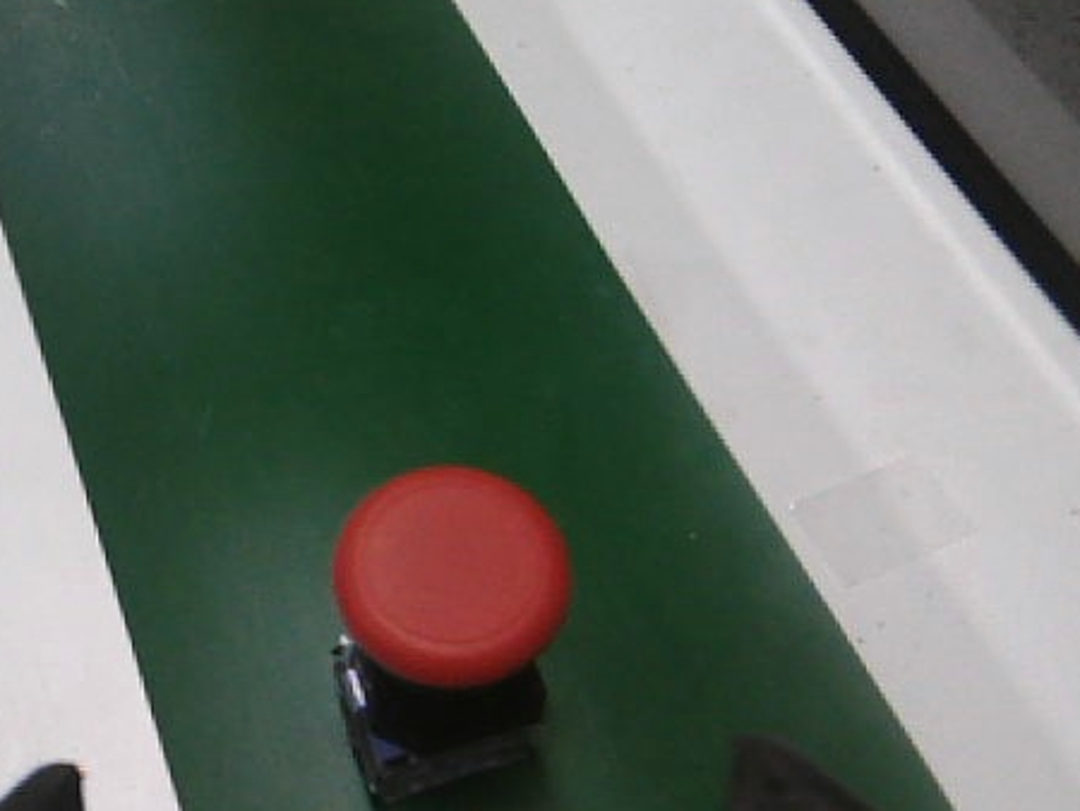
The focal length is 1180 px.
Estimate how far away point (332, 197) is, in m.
0.315
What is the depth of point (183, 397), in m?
0.284
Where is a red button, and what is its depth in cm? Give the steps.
Location: (450, 557)
Edge pixels: (334, 577), (570, 577)
Span in the image = 570 − 334 = 236 px
Real span ≈ 3.7 cm
Distance from the camera = focal length × real span ÷ span in the image = 1180 × 3.7 ÷ 236 = 18.5 cm
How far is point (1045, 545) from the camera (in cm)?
34.6
